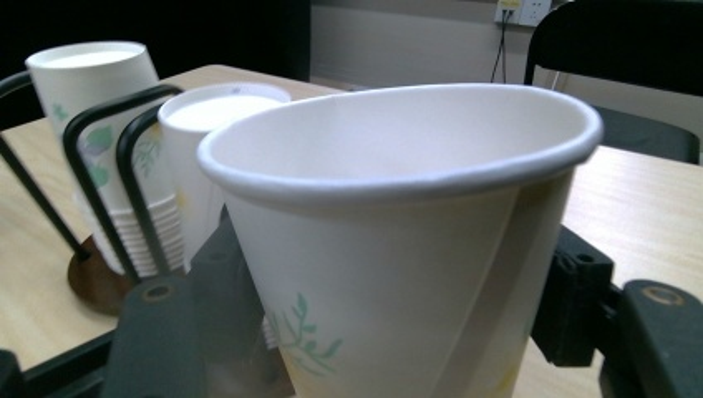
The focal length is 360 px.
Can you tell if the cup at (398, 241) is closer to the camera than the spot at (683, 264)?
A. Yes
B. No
A.
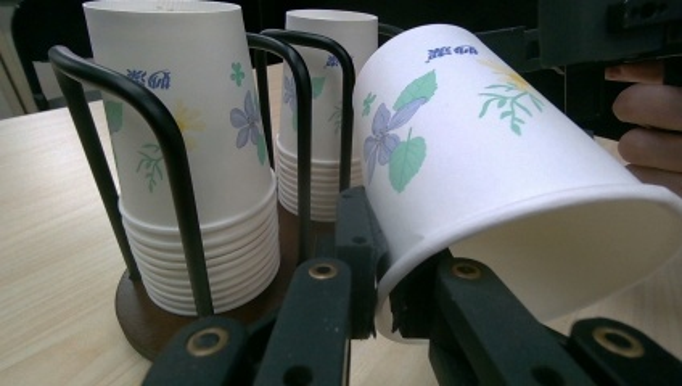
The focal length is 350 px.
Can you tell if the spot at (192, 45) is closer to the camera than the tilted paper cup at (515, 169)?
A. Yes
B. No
B.
